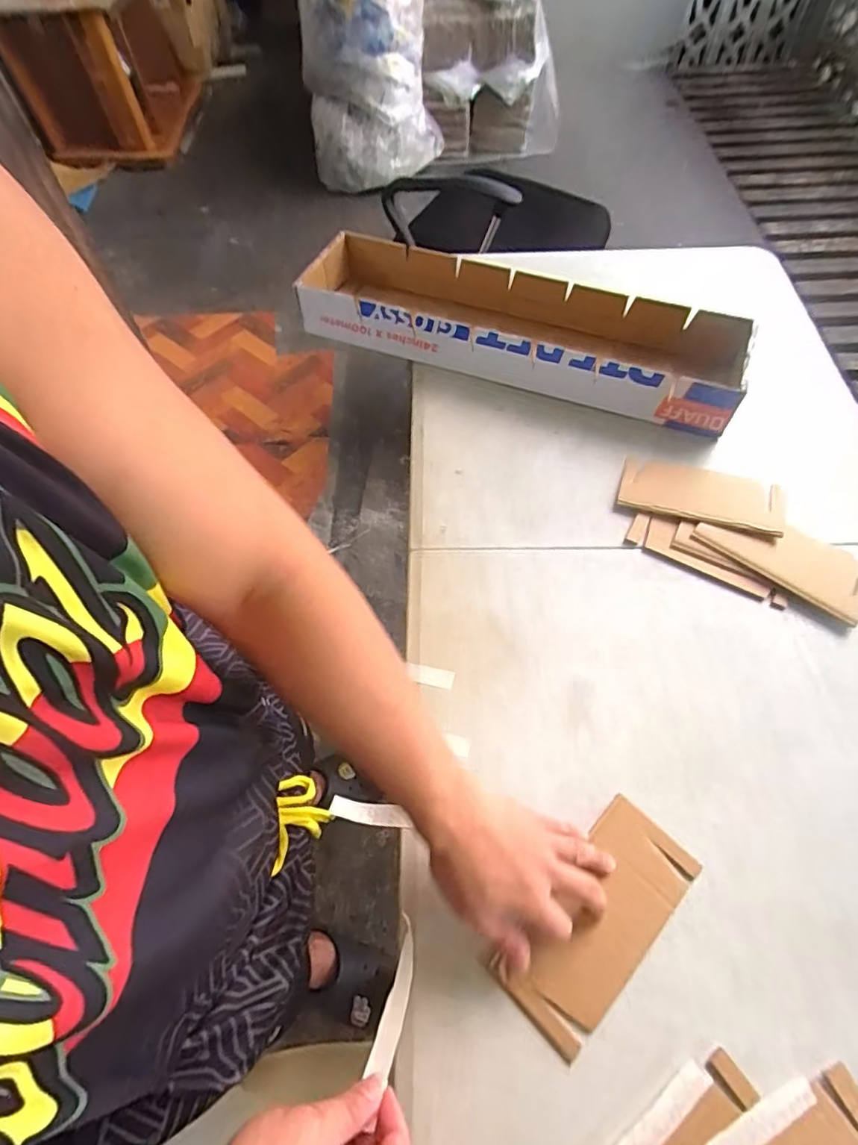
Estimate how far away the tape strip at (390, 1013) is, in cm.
41.0
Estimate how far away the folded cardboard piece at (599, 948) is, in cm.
45.7
